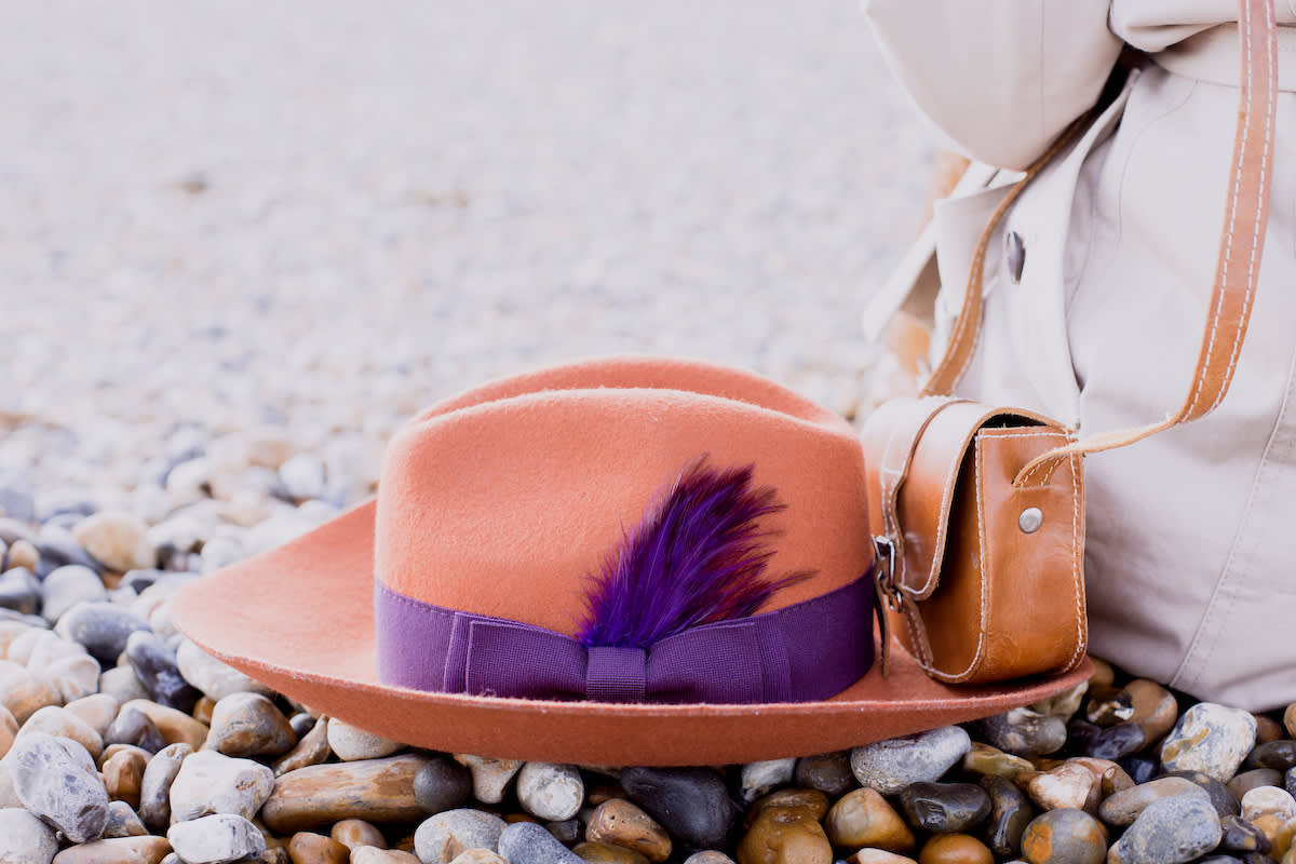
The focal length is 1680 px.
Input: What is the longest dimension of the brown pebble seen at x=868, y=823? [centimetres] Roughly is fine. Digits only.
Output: 3
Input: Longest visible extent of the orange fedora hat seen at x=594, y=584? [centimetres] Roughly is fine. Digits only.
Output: 33
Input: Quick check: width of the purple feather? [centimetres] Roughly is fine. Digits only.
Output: 5
